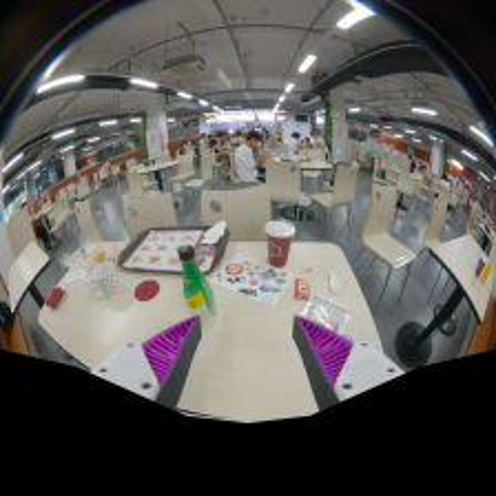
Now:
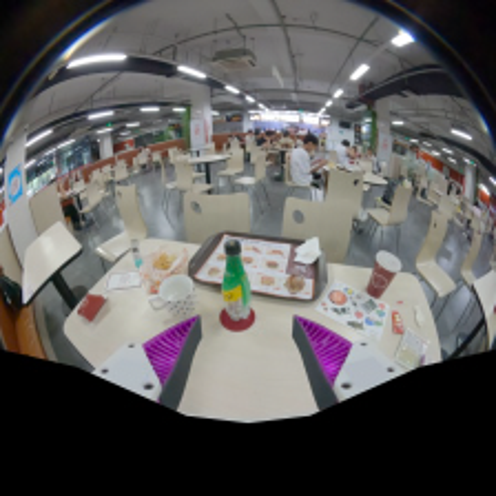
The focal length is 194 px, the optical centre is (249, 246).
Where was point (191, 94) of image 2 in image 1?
[146, 103]
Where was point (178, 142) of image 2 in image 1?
[135, 153]
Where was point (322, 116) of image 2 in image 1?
[277, 112]
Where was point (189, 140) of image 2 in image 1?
[146, 150]
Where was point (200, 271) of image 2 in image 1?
[127, 260]
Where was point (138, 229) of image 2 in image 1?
[96, 239]
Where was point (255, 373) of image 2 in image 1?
[151, 331]
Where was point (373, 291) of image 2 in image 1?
[272, 260]
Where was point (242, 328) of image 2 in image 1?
[147, 298]
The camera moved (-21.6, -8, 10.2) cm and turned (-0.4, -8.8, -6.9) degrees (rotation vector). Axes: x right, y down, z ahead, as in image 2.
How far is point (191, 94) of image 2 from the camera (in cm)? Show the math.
Same point in image 1: (146, 103)
Lens distortion: too large to triangulate
Depth ~ 479.6 cm
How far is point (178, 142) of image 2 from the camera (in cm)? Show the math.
Same point in image 1: (135, 153)
Lens distortion: too large to triangulate
Depth ~ 608.4 cm
